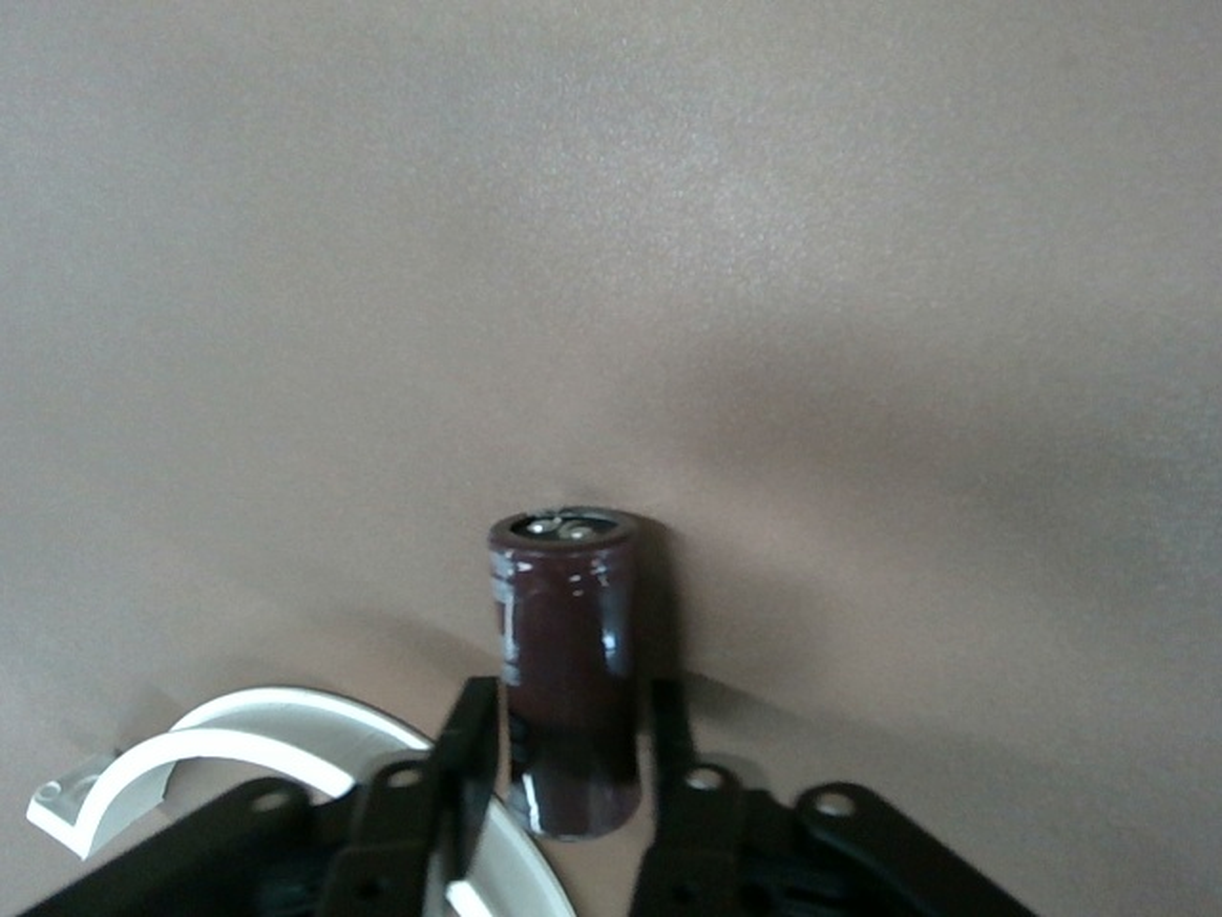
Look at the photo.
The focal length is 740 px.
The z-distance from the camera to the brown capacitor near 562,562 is 13.6 centimetres.
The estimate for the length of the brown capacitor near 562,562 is 6.5 centimetres.
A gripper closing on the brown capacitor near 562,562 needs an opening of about 2.6 centimetres.
